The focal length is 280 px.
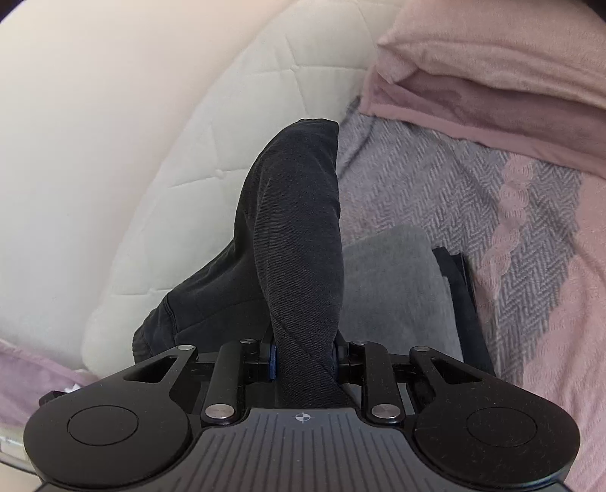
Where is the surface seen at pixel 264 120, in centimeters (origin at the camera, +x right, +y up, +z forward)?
(-6.2, 21.3, 39.0)

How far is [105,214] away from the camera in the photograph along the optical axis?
0.447 meters

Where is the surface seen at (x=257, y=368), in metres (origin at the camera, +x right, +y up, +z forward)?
(-0.017, -0.037, 0.094)

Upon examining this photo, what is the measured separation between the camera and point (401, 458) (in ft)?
0.140

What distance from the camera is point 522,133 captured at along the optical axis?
0.192 m

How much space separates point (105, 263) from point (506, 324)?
643 millimetres

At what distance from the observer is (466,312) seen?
192 millimetres

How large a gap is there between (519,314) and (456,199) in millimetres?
120

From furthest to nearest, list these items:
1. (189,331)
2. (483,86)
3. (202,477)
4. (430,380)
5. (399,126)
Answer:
(399,126)
(483,86)
(189,331)
(430,380)
(202,477)

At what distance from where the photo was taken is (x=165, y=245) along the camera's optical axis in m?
0.400

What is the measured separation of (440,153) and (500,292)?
0.503 ft

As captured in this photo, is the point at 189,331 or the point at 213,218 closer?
the point at 189,331

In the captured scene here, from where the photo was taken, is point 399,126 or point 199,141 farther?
point 199,141

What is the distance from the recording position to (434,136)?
0.864 ft

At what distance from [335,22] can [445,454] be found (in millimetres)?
553

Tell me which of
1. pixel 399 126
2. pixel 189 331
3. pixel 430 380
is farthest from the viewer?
pixel 399 126

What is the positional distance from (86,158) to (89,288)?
27.1 cm

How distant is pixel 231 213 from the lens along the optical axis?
41.2cm

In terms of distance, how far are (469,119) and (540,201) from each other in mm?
121

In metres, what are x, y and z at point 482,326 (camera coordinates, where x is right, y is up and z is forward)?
(0.141, -0.051, 0.191)

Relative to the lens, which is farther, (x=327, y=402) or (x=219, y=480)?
(x=327, y=402)

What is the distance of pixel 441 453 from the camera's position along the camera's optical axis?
0.041m

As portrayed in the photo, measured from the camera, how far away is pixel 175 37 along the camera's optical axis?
36.8cm
